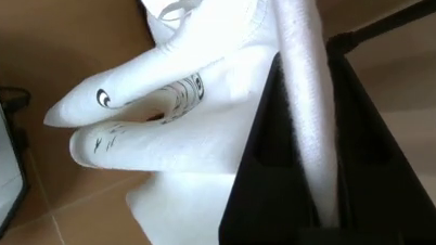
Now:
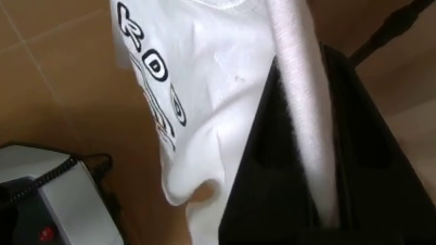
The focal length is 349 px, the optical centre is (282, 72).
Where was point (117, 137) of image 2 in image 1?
[42, 73]
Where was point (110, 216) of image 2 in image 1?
[14, 154]
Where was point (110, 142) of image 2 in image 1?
[32, 77]
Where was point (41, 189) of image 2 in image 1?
out of view
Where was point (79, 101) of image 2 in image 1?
[7, 25]
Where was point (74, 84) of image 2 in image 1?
[5, 5]
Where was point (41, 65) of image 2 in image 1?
out of view
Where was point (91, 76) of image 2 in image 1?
[27, 2]
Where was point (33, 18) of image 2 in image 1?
out of view
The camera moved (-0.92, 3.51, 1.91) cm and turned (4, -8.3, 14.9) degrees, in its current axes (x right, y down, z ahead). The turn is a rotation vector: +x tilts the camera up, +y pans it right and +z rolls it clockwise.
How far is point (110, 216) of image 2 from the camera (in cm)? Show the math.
Match in image 1: (14, 154)
Lens distortion: too large to triangulate
Depth ≈ 81.4 cm
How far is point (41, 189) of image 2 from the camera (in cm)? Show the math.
Match in image 1: out of view, so can't triangulate
Depth ≈ 79.2 cm
